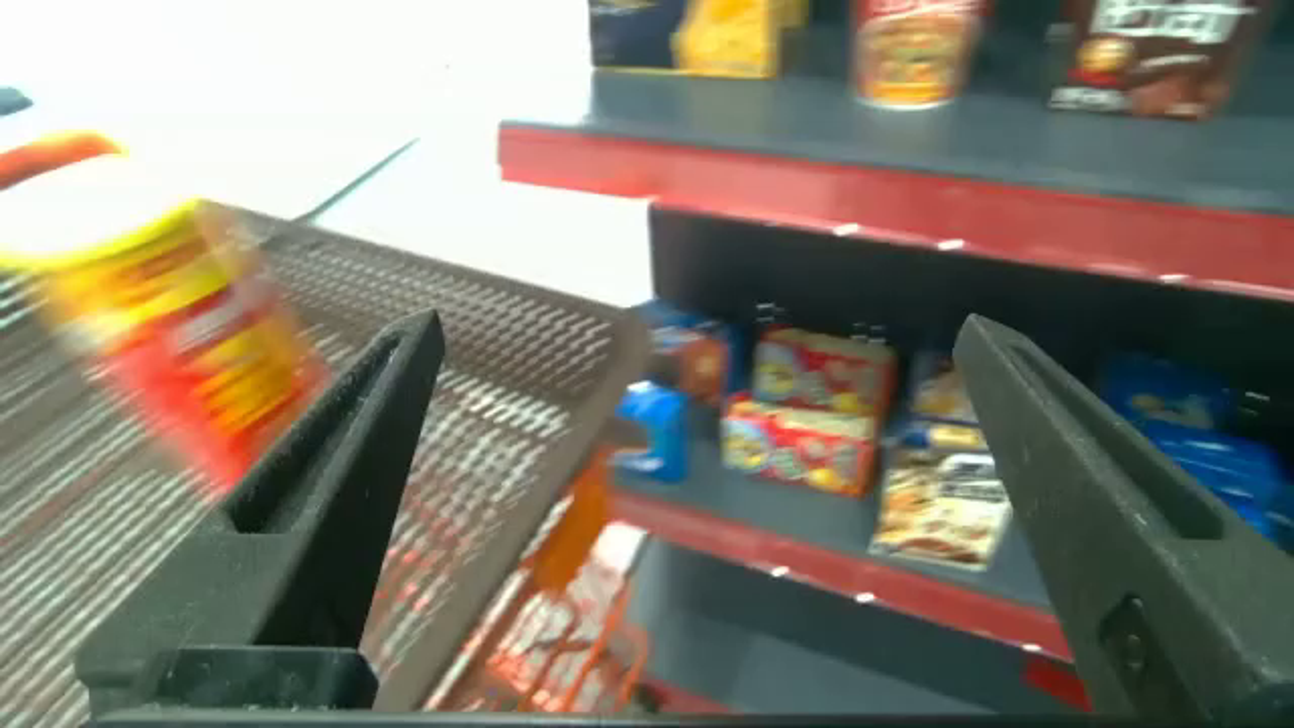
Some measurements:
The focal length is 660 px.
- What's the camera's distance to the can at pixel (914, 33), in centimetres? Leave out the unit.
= 44
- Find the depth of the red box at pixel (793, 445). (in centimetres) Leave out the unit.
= 69
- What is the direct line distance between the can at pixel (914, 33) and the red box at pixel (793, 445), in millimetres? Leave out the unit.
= 397
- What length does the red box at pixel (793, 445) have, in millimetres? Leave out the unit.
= 154
